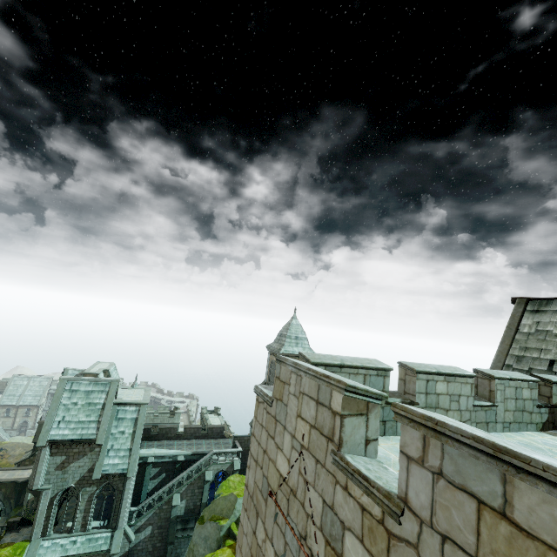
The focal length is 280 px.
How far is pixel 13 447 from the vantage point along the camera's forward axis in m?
63.9

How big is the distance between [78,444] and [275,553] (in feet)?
108

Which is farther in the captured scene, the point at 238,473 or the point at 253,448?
the point at 238,473

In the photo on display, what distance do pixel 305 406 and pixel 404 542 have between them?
2.04 metres

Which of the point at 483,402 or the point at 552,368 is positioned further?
the point at 552,368

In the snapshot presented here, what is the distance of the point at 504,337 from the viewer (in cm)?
1523

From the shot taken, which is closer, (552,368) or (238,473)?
(552,368)

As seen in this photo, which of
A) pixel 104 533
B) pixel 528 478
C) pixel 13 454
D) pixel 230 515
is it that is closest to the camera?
pixel 528 478

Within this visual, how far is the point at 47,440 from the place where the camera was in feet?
86.7

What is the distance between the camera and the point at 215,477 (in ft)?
107

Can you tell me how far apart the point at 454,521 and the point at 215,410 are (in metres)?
66.1

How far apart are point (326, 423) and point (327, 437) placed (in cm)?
16

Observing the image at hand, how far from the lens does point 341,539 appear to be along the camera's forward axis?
10.2 ft

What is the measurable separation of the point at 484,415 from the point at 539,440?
1.66 m

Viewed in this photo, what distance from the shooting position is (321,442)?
3775mm

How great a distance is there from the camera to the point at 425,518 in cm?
228

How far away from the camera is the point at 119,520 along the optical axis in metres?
28.1

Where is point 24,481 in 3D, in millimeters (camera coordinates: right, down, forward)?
(-40281, 32266, 44219)

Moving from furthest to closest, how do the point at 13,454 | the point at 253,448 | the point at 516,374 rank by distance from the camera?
the point at 13,454 → the point at 516,374 → the point at 253,448

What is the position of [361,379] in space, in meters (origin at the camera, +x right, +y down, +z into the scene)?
(2.03, 2.45, 6.80)

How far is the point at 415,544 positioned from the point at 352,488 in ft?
2.77

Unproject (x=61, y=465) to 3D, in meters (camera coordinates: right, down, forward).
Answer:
(-21.09, 18.13, 27.05)

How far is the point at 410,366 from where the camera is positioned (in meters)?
7.64
